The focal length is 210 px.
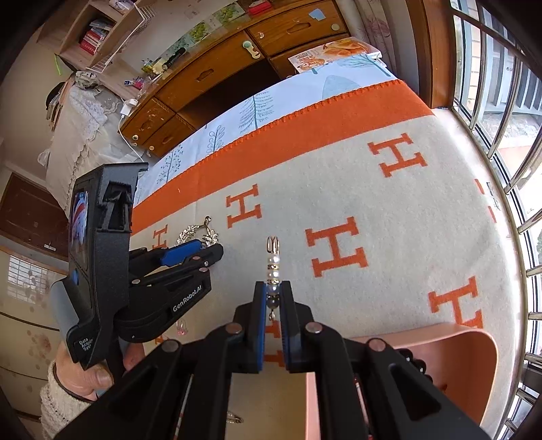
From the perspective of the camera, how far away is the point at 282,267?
0.187 m

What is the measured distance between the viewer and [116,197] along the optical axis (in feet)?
0.286

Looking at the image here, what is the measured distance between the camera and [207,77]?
640mm

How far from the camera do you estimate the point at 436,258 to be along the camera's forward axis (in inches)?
4.81

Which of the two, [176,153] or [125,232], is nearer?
[125,232]

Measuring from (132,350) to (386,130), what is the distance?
0.952ft

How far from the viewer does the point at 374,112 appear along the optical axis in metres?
0.182

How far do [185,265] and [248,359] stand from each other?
0.374 ft

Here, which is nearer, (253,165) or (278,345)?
(278,345)

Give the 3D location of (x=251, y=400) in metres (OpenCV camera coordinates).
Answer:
(-0.020, 0.167, 0.157)

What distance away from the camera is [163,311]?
0.106 m

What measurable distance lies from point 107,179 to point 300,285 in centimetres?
16.1

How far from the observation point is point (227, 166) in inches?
10.63

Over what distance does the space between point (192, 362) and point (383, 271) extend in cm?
14.3

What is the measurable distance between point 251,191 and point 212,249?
0.079 m

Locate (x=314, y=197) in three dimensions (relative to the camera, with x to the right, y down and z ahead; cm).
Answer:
(4.0, -3.3, 19.1)

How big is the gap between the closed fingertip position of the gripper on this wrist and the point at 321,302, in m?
0.054

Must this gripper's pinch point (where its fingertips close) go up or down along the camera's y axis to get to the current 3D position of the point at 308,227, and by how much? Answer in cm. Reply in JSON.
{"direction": "up", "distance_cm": 4.2}

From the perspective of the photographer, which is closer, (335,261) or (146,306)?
(146,306)

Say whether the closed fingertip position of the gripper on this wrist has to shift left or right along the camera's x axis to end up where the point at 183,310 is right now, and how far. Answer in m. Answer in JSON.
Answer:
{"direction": "left", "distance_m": 0.060}

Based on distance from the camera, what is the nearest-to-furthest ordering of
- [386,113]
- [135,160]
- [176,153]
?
[386,113]
[176,153]
[135,160]

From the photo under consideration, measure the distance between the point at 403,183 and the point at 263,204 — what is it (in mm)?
142

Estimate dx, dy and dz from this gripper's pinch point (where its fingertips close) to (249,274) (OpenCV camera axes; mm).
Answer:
(-23, 4, 72)

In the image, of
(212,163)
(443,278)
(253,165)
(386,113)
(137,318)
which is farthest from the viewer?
(212,163)

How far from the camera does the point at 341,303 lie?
15.1cm

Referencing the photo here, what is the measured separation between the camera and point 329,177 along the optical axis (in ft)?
0.622

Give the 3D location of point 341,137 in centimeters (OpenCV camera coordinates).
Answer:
(7.4, -10.2, 19.5)
